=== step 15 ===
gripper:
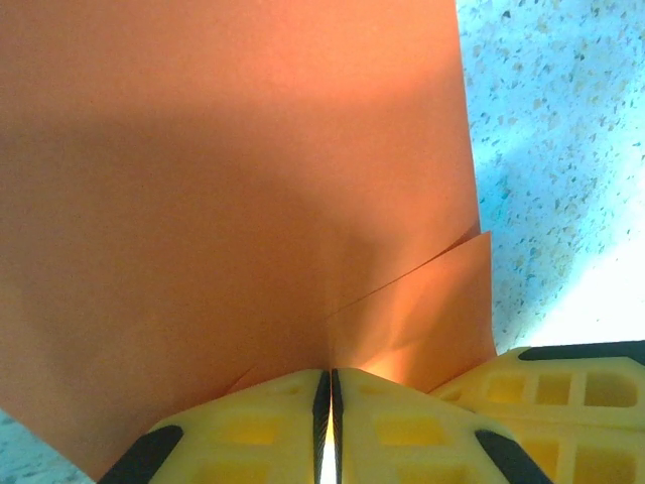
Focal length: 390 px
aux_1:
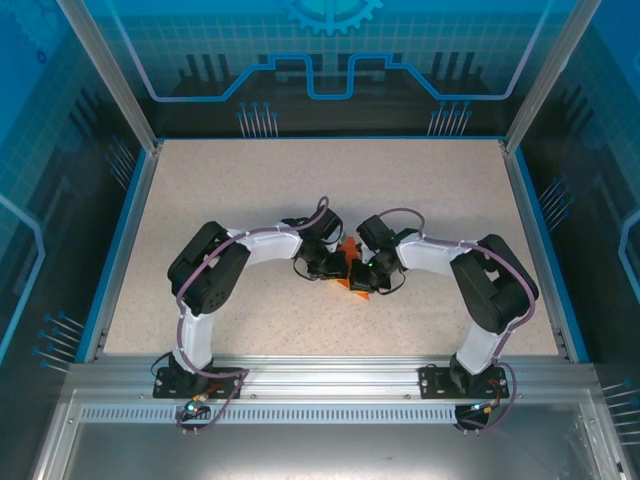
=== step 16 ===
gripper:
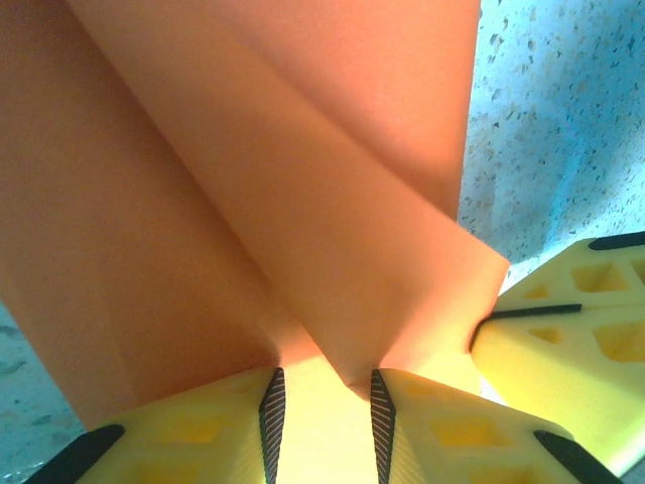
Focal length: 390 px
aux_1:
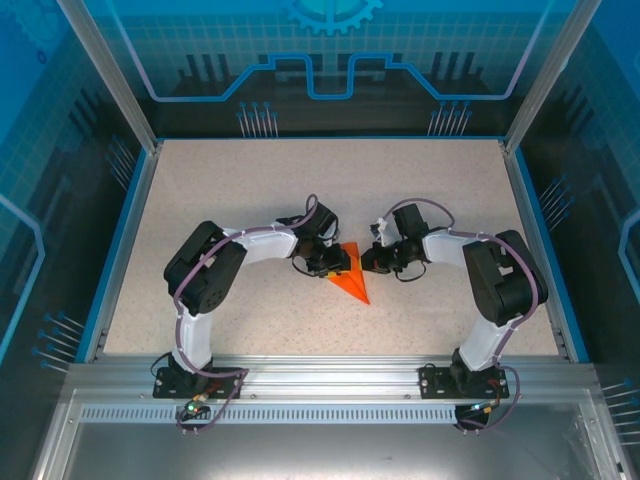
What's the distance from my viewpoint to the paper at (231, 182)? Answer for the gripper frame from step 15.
6.5 centimetres
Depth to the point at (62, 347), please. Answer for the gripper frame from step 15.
6.0 centimetres
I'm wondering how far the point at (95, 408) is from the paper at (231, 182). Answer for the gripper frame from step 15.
4.5 centimetres
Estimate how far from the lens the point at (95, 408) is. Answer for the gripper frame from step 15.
6.6 centimetres
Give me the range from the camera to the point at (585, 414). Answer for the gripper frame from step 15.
8.4 centimetres
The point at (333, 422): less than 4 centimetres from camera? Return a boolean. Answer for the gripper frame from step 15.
false
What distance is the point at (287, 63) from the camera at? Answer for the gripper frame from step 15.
6.3 centimetres
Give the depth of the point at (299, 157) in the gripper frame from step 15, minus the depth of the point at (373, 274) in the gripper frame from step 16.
-2.0 centimetres
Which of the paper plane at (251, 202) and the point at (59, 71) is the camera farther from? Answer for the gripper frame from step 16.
the paper plane at (251, 202)
